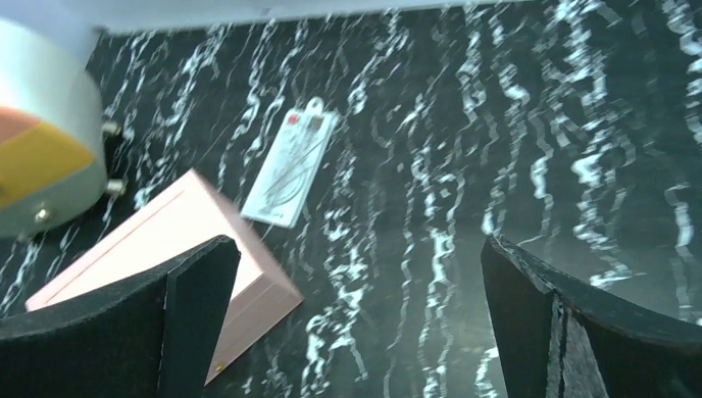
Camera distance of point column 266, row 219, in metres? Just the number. 0.585
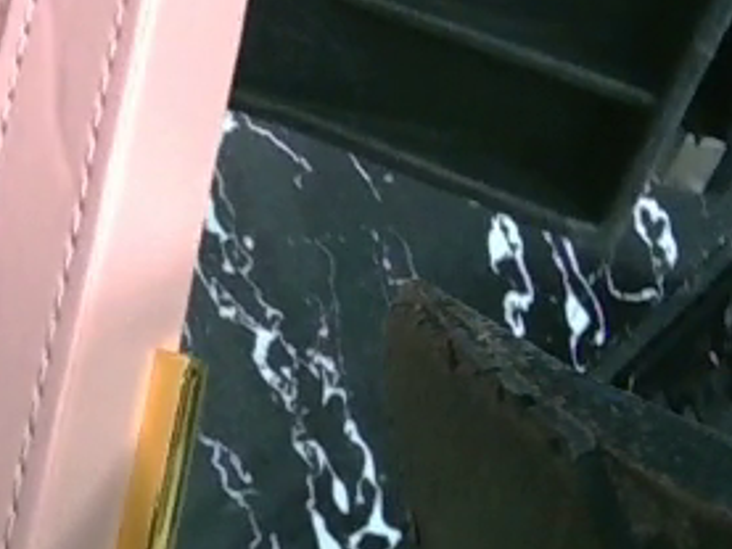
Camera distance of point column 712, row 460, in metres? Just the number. 0.096
